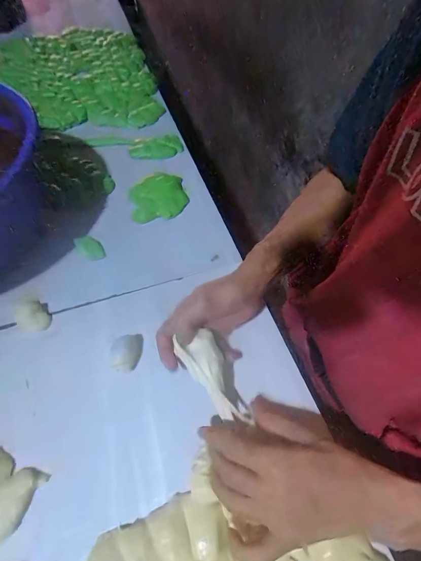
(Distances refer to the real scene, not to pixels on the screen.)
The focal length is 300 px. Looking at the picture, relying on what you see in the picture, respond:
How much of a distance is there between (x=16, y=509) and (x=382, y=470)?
0.340m

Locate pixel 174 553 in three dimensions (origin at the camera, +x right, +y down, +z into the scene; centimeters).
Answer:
(-3.2, 24.2, 26.9)

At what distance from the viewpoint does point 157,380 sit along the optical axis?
1.482 ft

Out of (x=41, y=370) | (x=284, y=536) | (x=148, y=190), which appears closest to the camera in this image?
(x=284, y=536)

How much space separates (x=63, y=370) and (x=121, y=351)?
114 millimetres

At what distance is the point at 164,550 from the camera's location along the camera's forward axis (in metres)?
0.270

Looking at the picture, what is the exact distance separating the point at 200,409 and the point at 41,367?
0.228m

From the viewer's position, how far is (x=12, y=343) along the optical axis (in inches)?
15.63

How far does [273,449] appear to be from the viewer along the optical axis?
10.22 inches

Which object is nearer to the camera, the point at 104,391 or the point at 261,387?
the point at 261,387

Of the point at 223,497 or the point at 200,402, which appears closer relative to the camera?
the point at 223,497

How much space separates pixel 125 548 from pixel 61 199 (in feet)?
1.563

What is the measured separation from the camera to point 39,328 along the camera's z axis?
41.3 centimetres

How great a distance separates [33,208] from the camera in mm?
470

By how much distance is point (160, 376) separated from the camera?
453mm

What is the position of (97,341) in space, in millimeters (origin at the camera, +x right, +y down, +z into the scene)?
(-162, 88, 436)

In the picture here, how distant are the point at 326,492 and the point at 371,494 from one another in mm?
34

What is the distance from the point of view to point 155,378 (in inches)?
17.78

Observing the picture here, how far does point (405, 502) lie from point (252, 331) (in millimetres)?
216

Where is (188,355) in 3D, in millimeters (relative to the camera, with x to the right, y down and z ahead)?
(-24, 81, 329)

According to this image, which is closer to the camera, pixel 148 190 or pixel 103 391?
pixel 103 391

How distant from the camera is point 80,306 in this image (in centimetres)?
43.8

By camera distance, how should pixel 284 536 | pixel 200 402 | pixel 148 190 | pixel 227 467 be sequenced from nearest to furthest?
pixel 284 536 < pixel 227 467 < pixel 200 402 < pixel 148 190
